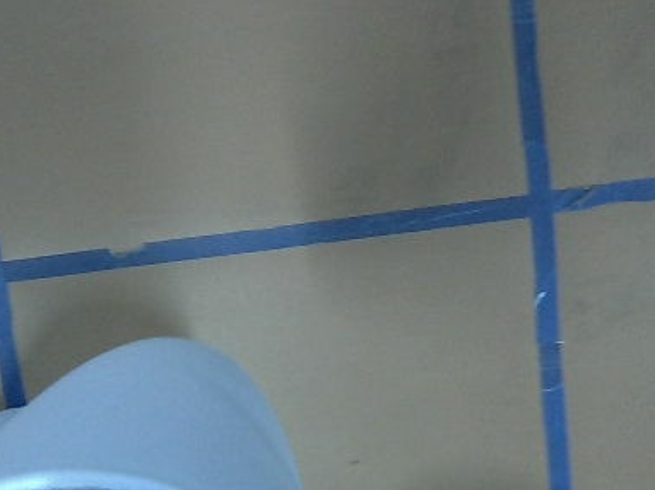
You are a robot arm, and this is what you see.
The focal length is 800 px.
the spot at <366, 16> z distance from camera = 341 millimeters
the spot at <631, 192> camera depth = 356 millimeters
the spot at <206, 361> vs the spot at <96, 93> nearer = the spot at <206, 361>
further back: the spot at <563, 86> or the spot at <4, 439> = the spot at <563, 86>
